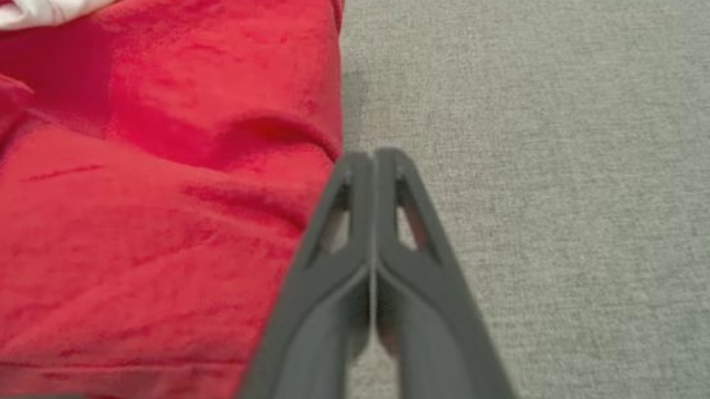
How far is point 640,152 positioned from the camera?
0.221 meters

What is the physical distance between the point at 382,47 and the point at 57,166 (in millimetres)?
160

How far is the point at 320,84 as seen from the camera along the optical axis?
7.67 inches

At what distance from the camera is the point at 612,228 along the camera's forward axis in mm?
201

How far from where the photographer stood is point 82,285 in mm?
145

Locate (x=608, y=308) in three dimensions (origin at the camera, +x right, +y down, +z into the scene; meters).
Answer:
(0.071, 0.030, 0.184)

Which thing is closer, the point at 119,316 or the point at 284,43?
the point at 119,316

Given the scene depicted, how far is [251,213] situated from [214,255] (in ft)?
0.050

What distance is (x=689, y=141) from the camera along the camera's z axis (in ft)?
0.730

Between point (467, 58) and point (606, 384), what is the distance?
0.142 meters

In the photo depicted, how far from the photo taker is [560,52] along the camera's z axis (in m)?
0.261

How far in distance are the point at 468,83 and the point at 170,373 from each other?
161mm

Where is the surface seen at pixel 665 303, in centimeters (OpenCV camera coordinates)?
(8.7, 2.9, 18.4)

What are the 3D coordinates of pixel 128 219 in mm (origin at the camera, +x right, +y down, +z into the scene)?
(-52, 4, 149)

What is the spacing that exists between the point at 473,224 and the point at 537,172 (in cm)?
3.2

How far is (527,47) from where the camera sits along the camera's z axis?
0.265 meters

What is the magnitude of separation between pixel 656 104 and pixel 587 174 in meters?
0.048

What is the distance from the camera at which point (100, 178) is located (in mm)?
151

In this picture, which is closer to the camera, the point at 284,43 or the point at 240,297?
the point at 240,297

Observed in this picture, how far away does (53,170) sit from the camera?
15.1 cm
